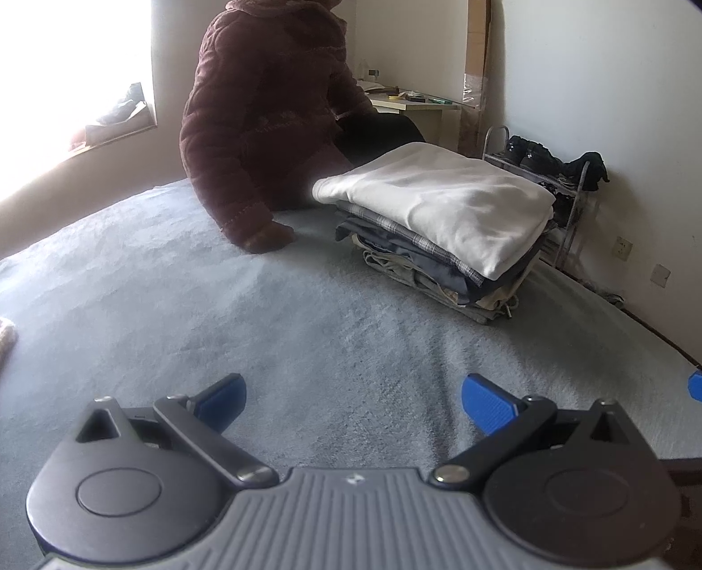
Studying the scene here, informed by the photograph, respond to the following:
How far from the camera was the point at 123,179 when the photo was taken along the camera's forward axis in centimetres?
125.2

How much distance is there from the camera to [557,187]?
3.306 feet

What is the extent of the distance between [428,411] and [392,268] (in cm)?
23.6

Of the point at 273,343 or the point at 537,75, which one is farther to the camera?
the point at 537,75

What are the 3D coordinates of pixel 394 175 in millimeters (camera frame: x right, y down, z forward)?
(59, -148, 427)

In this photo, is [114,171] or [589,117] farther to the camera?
[114,171]

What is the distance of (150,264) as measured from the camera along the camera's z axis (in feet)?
1.692

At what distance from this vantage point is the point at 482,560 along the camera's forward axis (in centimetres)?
3.5

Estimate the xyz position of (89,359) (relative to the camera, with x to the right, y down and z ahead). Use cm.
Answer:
(-35.8, 9.9, 33.8)

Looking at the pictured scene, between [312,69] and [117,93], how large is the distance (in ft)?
5.143

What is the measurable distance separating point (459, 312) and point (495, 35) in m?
1.379

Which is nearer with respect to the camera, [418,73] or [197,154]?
[197,154]

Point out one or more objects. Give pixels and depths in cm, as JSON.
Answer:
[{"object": "cream-white folded garment", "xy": [445, 202], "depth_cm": 35.0}, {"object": "maroon quilted jacket", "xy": [266, 126], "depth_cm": 58.3}, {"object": "grey-blue bed cover", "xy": [307, 333], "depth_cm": 39.6}, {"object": "small desk", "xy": [414, 104], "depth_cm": 113.7}]

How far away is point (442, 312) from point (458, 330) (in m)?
0.039

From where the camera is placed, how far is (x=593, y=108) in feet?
2.880

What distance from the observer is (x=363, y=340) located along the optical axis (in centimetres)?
38.8

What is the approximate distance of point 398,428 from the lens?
295 millimetres

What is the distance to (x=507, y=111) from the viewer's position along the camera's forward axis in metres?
1.179
